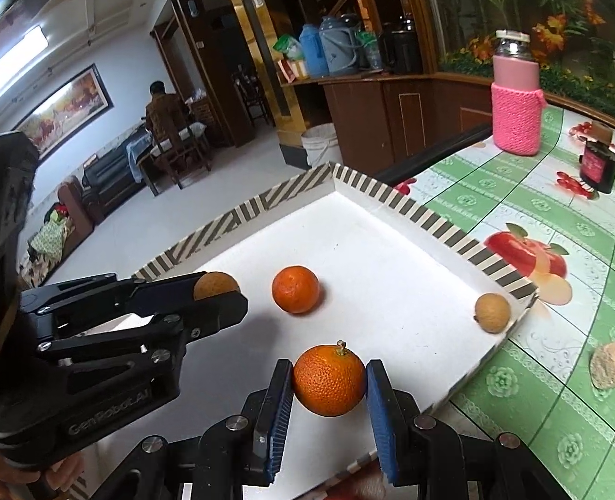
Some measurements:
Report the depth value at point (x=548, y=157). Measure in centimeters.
30.0 cm
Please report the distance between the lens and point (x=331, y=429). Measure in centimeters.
13.3 cm
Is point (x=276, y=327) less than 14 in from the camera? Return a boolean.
True
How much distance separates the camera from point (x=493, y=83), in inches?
11.4 in
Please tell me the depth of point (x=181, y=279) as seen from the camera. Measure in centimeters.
15.7 cm
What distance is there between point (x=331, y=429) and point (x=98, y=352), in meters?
0.123 m
